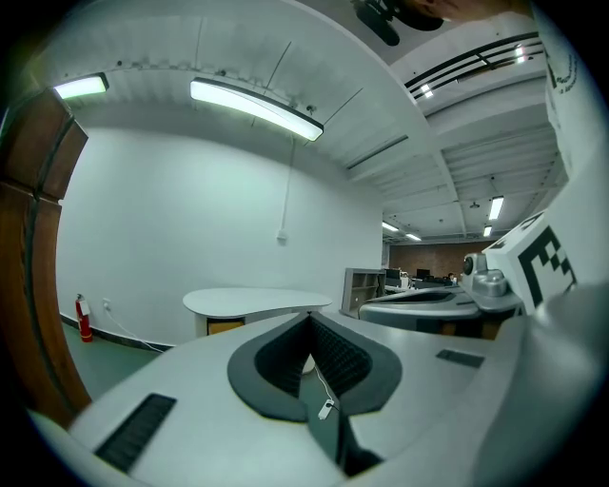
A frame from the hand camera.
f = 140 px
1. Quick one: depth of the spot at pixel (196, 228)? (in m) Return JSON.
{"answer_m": 1.10}
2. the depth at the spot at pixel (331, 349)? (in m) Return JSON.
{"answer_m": 0.08}
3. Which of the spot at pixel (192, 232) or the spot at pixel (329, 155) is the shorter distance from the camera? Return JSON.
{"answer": "spot at pixel (192, 232)"}
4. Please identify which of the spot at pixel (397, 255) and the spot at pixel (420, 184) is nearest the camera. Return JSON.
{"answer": "spot at pixel (420, 184)"}
